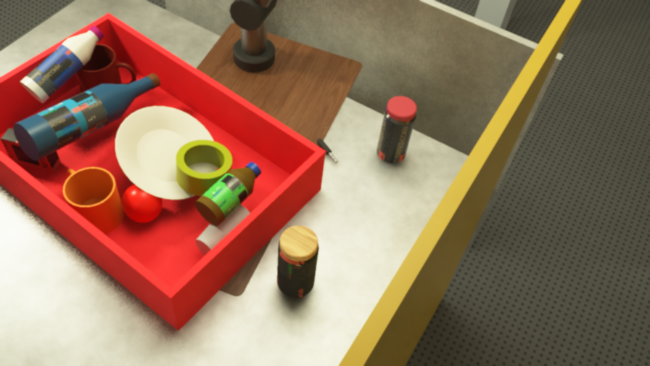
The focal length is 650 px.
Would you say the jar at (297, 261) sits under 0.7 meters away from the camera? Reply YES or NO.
NO
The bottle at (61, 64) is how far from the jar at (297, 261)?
0.63 meters
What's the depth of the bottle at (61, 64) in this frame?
1.27 meters
